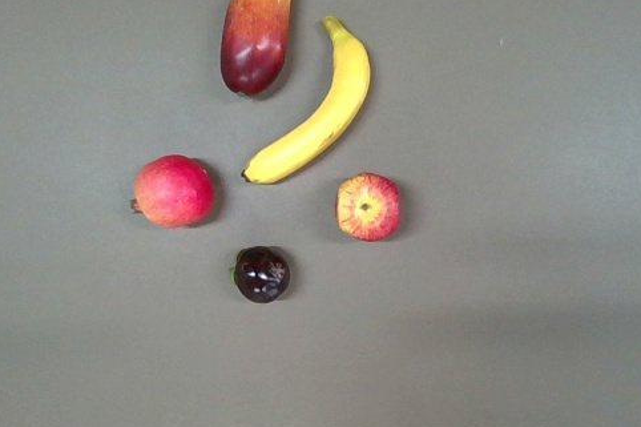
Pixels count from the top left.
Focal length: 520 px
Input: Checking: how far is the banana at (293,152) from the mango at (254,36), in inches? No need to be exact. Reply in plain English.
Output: The estimated distance from the mango at (254,36) to the banana at (293,152) is 5in.
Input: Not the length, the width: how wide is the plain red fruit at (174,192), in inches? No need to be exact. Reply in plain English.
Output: The breadth of the plain red fruit at (174,192) is about 3in.
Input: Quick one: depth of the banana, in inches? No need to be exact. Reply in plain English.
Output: The estimated depth of the banana from the camera is 21in.
